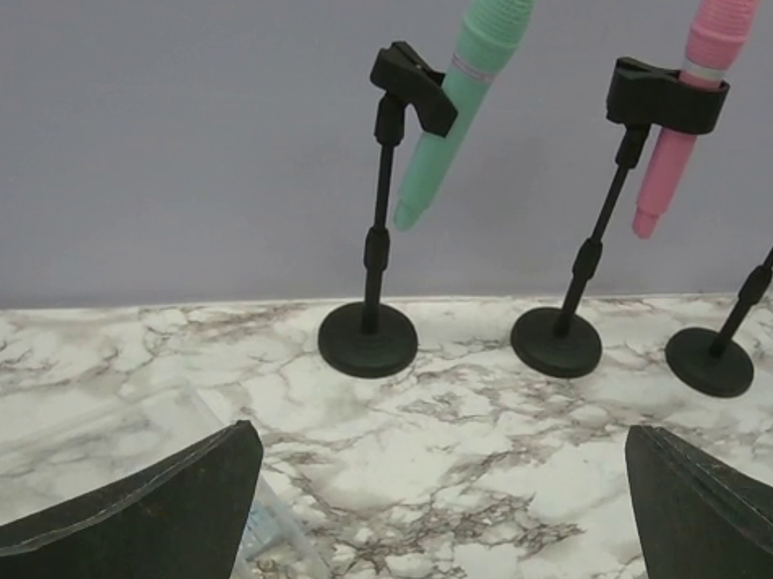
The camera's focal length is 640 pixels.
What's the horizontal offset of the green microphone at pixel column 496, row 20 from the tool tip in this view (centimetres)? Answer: right: 2.2 centimetres
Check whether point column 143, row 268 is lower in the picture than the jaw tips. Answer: no
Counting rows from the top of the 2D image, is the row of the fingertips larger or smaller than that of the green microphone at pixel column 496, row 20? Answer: larger
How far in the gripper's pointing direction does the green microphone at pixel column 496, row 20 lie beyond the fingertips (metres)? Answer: 0.377 metres
